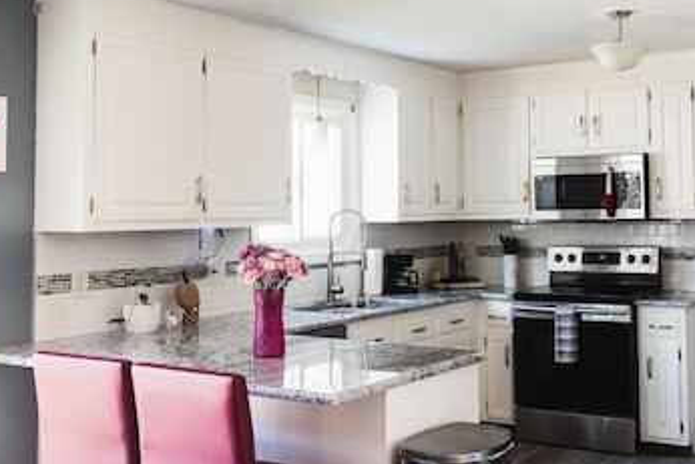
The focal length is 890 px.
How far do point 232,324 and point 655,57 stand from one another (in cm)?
294

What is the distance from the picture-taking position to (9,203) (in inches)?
149

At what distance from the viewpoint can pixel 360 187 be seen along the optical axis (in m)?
5.55

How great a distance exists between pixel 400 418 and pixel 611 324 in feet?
8.15

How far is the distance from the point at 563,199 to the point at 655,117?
774 mm

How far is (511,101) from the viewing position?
5.77 metres

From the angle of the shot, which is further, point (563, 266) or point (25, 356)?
point (563, 266)

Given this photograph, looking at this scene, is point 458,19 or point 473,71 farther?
point 473,71

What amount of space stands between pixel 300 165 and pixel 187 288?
1.28 metres

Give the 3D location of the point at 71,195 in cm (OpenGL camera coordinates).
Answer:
(-109, 15, -369)

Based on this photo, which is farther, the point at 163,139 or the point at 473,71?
the point at 473,71

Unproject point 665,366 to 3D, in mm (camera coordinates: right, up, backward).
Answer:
(1795, -764, -4892)

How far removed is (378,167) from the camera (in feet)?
17.9

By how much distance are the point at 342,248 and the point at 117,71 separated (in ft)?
6.84

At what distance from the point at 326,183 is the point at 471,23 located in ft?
4.92

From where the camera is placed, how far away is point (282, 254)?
127 inches

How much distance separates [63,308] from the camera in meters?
3.90

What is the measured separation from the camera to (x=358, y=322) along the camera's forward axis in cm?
458

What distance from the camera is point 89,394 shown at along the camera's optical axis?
2735mm

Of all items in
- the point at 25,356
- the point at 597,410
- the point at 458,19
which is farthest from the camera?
the point at 597,410

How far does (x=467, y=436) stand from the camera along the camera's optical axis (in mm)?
2855

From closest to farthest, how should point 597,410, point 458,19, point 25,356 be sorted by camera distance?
1. point 25,356
2. point 458,19
3. point 597,410

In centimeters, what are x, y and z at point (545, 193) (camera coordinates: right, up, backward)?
(127, 24, -558)
